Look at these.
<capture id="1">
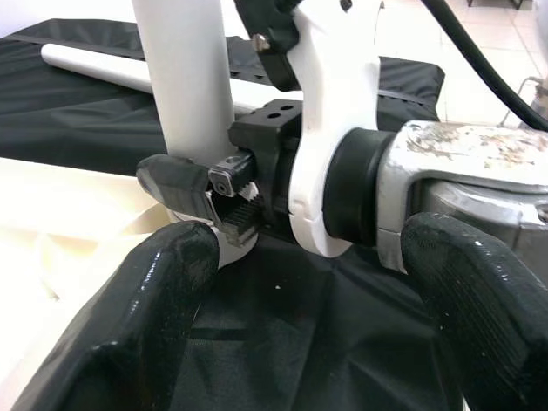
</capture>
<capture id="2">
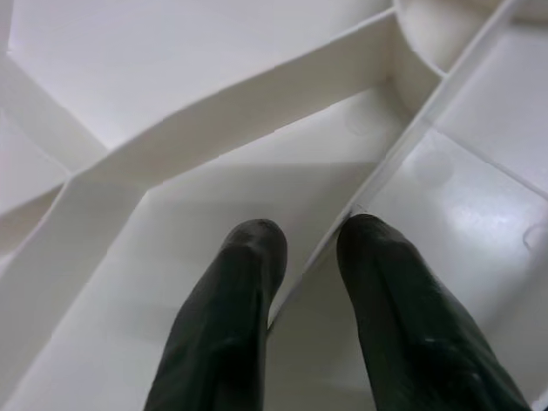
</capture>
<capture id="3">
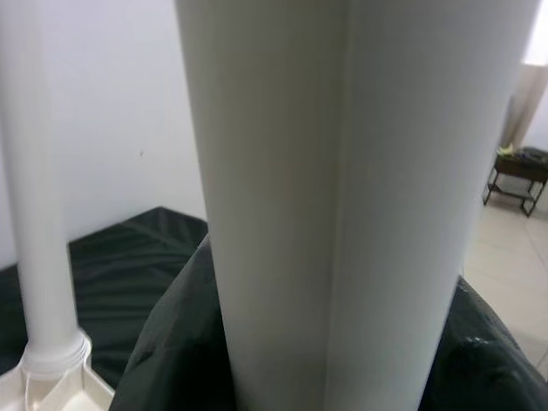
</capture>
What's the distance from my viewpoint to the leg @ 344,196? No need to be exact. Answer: The camera is separated from the leg @ 344,196 by 5 centimetres.
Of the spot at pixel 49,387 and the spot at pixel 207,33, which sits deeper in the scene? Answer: Of the two, the spot at pixel 49,387 and the spot at pixel 207,33, the farther is the spot at pixel 49,387.
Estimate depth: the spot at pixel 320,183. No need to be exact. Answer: The distance from the camera to the spot at pixel 320,183 comes out to 5 centimetres.
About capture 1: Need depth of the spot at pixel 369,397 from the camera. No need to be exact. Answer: The spot at pixel 369,397 lies at roughly 17 centimetres from the camera.
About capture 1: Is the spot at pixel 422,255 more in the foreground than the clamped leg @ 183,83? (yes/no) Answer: yes
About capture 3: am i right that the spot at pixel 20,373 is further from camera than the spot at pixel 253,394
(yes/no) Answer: yes
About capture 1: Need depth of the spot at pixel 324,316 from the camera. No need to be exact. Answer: The spot at pixel 324,316 lies at roughly 20 centimetres from the camera.
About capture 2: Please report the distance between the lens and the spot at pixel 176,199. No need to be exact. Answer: Relative to the camera, the spot at pixel 176,199 sits at a depth of 14 centimetres.
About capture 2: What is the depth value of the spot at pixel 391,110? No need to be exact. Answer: Relative to the camera, the spot at pixel 391,110 sits at a depth of 12 centimetres.
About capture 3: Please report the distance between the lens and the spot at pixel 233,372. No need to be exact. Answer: As far as I can tell, the spot at pixel 233,372 is 6 centimetres from the camera.
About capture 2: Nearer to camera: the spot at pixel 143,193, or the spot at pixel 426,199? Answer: Of the spot at pixel 143,193 and the spot at pixel 426,199, the camera is closer to the spot at pixel 426,199.
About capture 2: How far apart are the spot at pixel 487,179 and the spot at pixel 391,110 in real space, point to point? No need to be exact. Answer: The direct distance between the spot at pixel 487,179 and the spot at pixel 391,110 works out to 4 centimetres.
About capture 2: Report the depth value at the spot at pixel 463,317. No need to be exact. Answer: Relative to the camera, the spot at pixel 463,317 sits at a depth of 6 centimetres.
